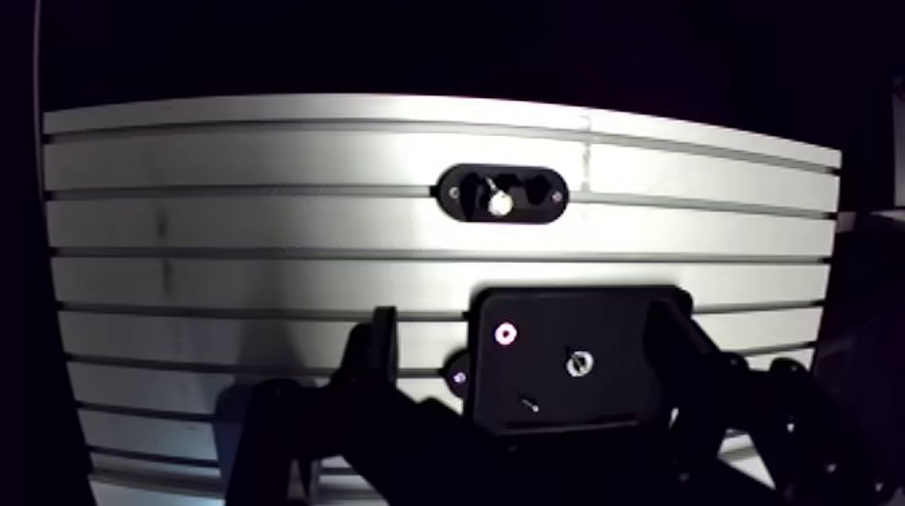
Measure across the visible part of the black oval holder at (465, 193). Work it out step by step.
Actual span: about 11.0 cm
Edges: (430, 191), (568, 196)
Apparent span = sqrt((568 - 430)^2 + (196 - 191)^2) = 138 px
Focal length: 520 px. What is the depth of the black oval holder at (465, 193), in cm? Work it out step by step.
Depth = focal length * actual span / apparent span = 520 * 11.0 / 138 = 41.4 cm
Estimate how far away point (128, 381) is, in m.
0.400
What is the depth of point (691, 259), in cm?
44.0
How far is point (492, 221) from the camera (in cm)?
40.1
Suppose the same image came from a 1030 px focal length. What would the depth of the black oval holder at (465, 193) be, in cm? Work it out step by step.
Depth = focal length * actual span / apparent span = 1030 * 11.0 / 138 = 82.1 cm
